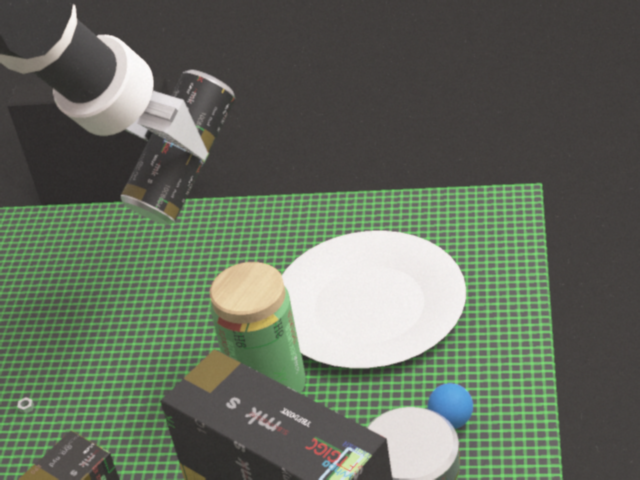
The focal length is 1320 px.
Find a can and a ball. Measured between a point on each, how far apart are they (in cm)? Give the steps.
Can: pixel (419, 444), depth ≈ 111.8 cm
Ball: pixel (451, 404), depth ≈ 114.5 cm
Difference across the image ≈ 4.2 cm
Depth difference = 114.5 - 111.8 = 2.7 cm
Distance = √(difference across the image² + depth difference²) = √(4.2² + 2.7²) = 5.0 cm
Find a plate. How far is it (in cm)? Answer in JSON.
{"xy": [373, 298], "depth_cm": 130.0}
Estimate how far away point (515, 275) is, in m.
1.30
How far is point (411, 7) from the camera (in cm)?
342.6
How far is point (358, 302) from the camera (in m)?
1.30
